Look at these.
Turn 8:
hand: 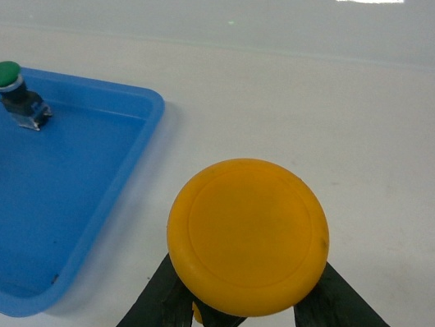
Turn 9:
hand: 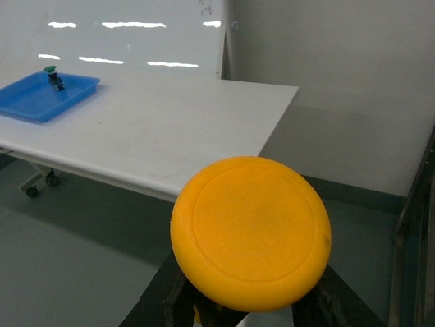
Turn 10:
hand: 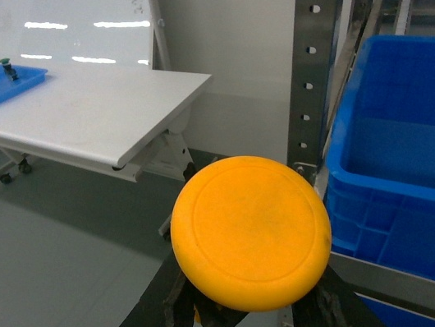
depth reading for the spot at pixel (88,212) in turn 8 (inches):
13
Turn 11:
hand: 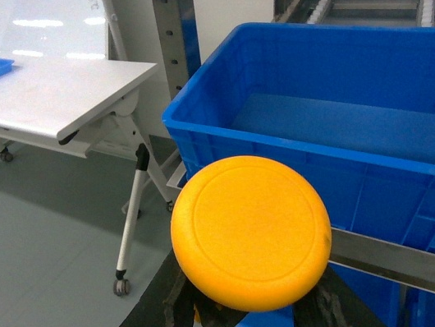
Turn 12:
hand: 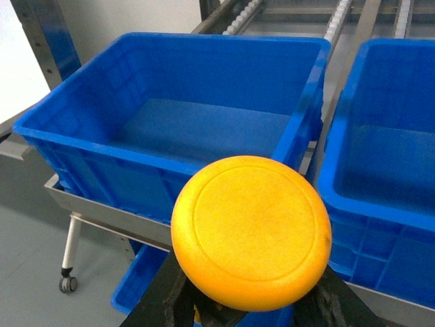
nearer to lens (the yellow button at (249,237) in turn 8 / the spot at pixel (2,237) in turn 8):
yellow button at (249,237) in turn 8
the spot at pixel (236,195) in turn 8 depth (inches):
3
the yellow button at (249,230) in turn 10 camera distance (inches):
3
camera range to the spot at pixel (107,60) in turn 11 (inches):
48
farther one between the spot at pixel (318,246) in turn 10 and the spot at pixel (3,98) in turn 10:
spot at pixel (3,98) in turn 10
